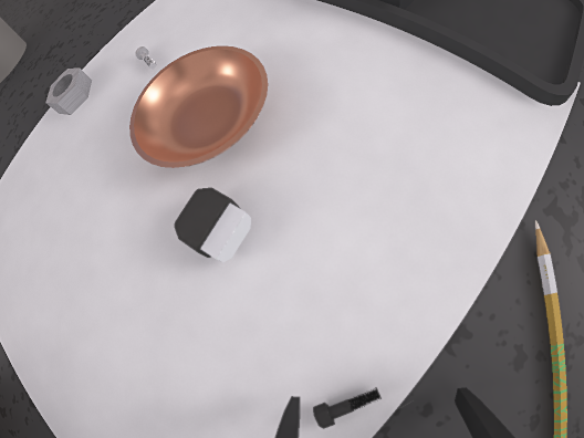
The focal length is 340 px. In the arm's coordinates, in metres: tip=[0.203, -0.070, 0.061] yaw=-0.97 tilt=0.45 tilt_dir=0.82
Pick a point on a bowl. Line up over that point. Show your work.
Bowl: at (198, 106)
Where the gripper would land: (379, 396)
Gap right in the image: about -0.094 m
Gap up in the image: about 0.147 m
Image right, in the arm's axes = (cos(yaw), sin(yaw)) = (cos(-0.97), sin(-0.97)) = (0.565, -0.825)
Image up, in the arm's axes = (-sin(yaw), cos(yaw)) = (0.825, 0.565)
Move = gap right * image right + gap up * image up = -0.094 * (0.565, -0.825) + 0.147 * (0.825, 0.565) = (0.068, 0.161) m
Goal = tip + move = (0.203, -0.070) + (0.068, 0.161) = (0.271, 0.091) m
Distance to move = sqrt(0.068^2 + 0.161^2) = 0.175 m
Lined up already (within 0.02 m)? 0.175 >= 0.02, so no
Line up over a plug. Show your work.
Plug: at (212, 225)
Where the gripper would land: (379, 396)
Gap right in the image: about -0.070 m
Gap up in the image: about 0.072 m
Image right, in the arm's axes = (cos(yaw), sin(yaw)) = (cos(-0.97), sin(-0.97)) = (0.565, -0.825)
Image up, in the arm's axes = (-sin(yaw), cos(yaw)) = (0.825, 0.565)
Move = gap right * image right + gap up * image up = -0.070 * (0.565, -0.825) + 0.072 * (0.825, 0.565) = (0.020, 0.098) m
Goal = tip + move = (0.203, -0.070) + (0.020, 0.098) = (0.223, 0.028) m
Distance to move = sqrt(0.020^2 + 0.098^2) = 0.100 m
Lined up already (within 0.02 m)? 0.100 >= 0.02, so no
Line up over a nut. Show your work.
Nut: at (72, 94)
Where the gripper would land: (379, 396)
Gap right in the image: about -0.203 m
Gap up in the image: about 0.178 m
Image right, in the arm's axes = (cos(yaw), sin(yaw)) = (cos(-0.97), sin(-0.97)) = (0.565, -0.825)
Image up, in the arm's axes = (-sin(yaw), cos(yaw)) = (0.825, 0.565)
Move = gap right * image right + gap up * image up = -0.203 * (0.565, -0.825) + 0.178 * (0.825, 0.565) = (0.032, 0.268) m
Goal = tip + move = (0.203, -0.070) + (0.032, 0.268) = (0.235, 0.198) m
Distance to move = sqrt(0.032^2 + 0.268^2) = 0.270 m
Lined up already (within 0.02 m)? 0.270 >= 0.02, so no
